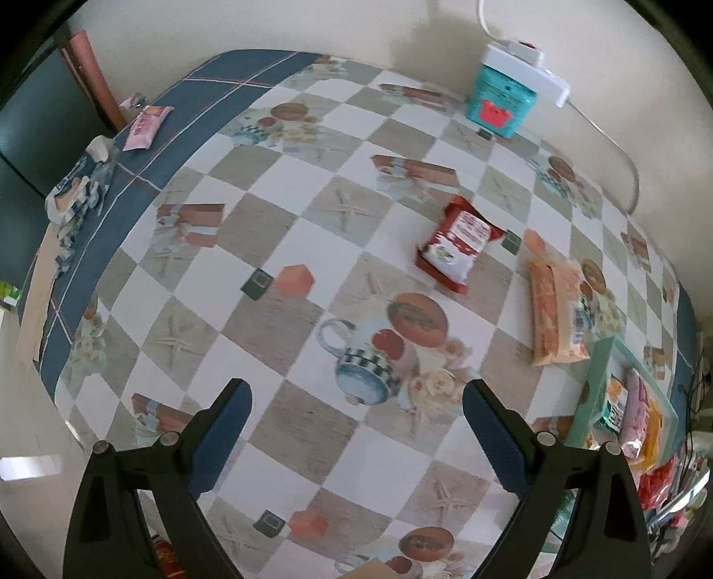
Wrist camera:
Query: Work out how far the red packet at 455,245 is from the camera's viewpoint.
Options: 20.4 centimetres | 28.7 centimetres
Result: 20.4 centimetres
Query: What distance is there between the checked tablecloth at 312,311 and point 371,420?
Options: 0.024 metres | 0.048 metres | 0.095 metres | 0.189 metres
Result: 0.095 metres
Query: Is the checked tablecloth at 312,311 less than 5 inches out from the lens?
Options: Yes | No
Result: No
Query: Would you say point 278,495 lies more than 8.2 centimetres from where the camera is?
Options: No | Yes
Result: Yes
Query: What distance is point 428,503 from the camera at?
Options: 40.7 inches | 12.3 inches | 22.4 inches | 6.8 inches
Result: 6.8 inches
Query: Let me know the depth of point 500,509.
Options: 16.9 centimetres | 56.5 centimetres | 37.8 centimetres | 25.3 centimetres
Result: 16.9 centimetres
